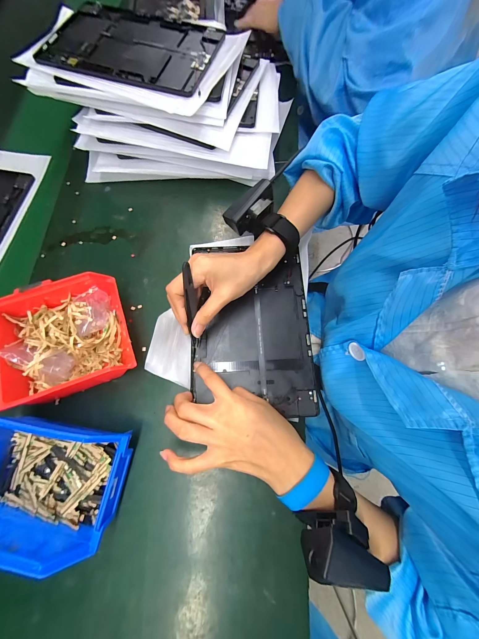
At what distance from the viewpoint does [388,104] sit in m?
0.240

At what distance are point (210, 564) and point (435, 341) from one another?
31.3 centimetres

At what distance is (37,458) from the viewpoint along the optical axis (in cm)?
26.6

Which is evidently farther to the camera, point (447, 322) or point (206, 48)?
point (206, 48)

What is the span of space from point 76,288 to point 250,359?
22.7 centimetres

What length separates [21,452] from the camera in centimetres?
26.7

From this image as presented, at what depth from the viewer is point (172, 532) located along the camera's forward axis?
0.261 metres

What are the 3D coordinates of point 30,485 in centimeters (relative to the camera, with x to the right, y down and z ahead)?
(-22.3, 17.7, 25.9)

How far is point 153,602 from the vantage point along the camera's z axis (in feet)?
0.808

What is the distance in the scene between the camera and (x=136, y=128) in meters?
0.350

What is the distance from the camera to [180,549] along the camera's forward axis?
0.257 m

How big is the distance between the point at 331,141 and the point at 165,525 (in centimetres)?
46.4

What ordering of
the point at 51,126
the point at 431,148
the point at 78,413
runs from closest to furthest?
the point at 431,148 → the point at 78,413 → the point at 51,126

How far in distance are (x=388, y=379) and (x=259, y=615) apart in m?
0.273

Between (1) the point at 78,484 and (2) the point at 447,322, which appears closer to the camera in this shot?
(2) the point at 447,322

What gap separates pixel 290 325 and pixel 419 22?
0.420 m

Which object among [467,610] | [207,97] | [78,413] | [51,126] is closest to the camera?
[467,610]

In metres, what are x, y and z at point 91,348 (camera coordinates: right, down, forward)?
(-0.185, 0.036, 0.302)

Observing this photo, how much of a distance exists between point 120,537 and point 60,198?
1.549 feet

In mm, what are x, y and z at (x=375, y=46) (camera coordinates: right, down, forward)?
(186, -374, 332)

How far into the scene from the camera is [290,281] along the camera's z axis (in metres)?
0.343

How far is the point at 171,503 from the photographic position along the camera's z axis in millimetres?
269

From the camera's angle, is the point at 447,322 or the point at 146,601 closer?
the point at 447,322
